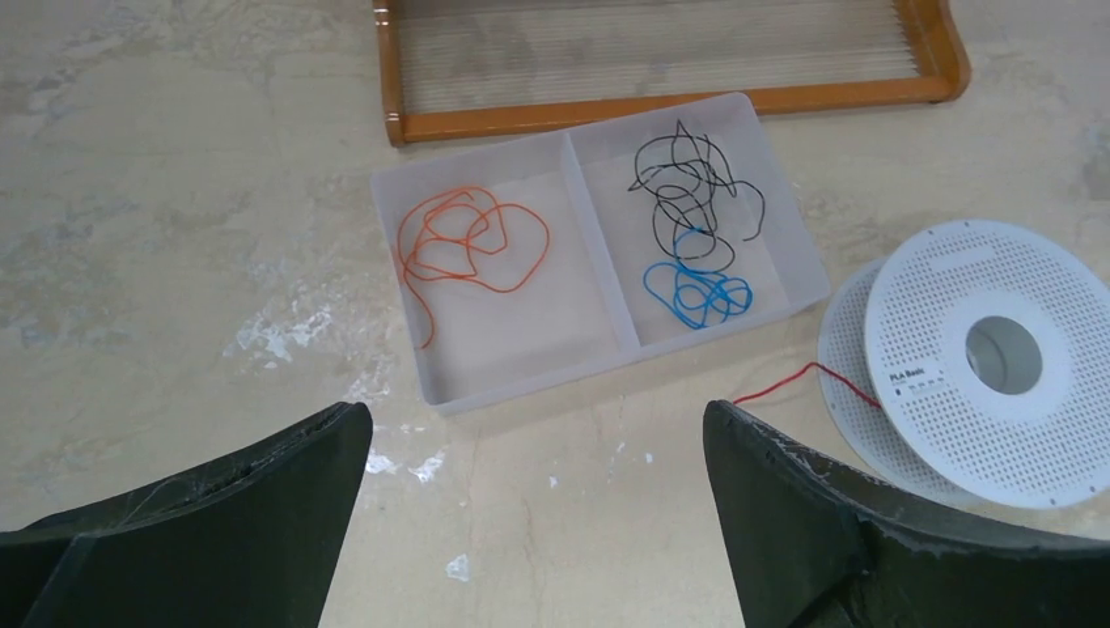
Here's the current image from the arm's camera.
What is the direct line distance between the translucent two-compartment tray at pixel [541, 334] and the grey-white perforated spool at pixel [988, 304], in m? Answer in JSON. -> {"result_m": 0.315}
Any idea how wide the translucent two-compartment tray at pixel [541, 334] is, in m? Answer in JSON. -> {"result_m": 0.180}
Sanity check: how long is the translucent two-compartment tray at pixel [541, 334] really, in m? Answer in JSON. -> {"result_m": 0.295}
